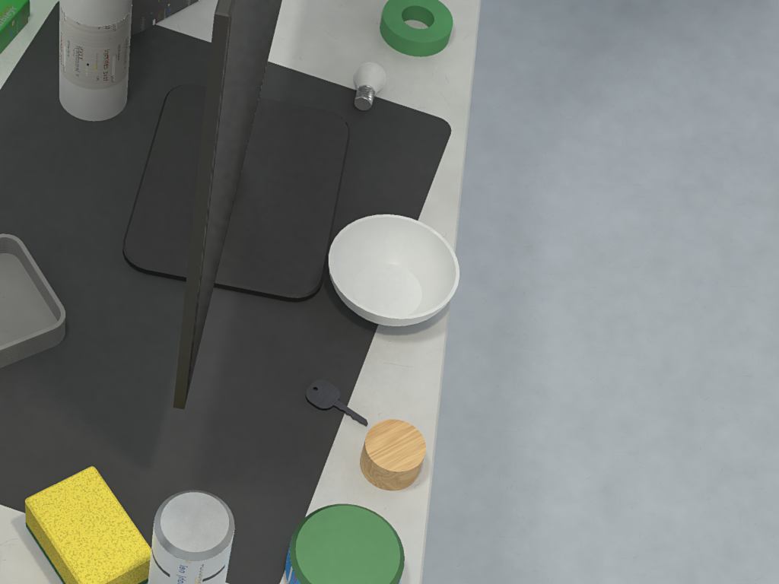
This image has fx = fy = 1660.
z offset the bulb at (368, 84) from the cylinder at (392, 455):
0.25 m.
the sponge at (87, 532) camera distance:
1.18 m.
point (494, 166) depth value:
2.44 m.
